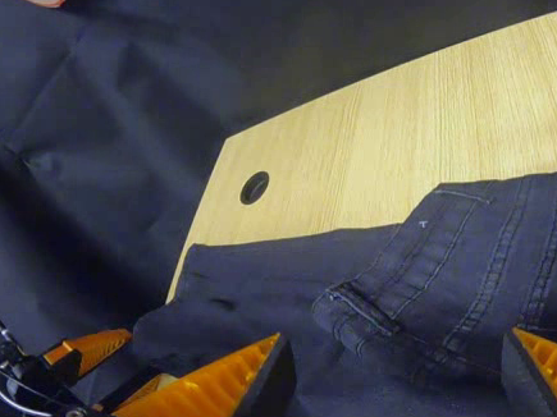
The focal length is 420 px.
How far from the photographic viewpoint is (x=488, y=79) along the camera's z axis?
13.00 inches

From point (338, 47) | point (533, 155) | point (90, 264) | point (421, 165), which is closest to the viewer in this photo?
point (533, 155)

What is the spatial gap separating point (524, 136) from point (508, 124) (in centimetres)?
2.1

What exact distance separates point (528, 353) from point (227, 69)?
490 millimetres

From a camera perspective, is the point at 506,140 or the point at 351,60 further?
the point at 351,60

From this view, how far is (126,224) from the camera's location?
0.74m

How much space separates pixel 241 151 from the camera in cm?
58.9

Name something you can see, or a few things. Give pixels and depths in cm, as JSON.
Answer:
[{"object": "light wooden desk", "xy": [538, 83], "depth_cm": 28.6}]

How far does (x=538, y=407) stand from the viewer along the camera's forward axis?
0.285 ft

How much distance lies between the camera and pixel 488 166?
0.28m

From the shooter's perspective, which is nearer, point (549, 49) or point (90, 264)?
point (549, 49)

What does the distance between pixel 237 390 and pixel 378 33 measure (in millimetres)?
430

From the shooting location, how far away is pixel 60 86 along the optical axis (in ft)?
1.77

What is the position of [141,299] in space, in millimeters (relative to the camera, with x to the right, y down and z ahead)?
(-341, 250, 932)

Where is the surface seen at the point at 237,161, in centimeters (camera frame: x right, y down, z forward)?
(-6.0, -7.4, 58.2)

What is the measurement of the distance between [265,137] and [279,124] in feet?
0.09

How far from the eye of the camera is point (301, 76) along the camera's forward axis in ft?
1.61

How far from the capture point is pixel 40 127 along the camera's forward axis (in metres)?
0.60
